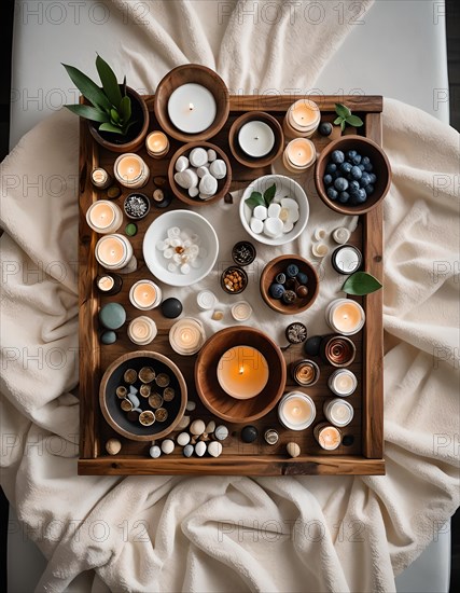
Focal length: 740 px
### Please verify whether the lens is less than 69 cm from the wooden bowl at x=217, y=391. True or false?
false

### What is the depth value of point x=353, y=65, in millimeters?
1036 mm

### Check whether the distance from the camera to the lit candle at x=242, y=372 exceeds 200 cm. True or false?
false

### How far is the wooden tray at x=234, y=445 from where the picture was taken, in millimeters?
986 mm

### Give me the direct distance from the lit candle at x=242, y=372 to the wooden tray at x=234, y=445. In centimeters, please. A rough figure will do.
10 cm

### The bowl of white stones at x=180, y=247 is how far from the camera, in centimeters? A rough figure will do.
98 cm

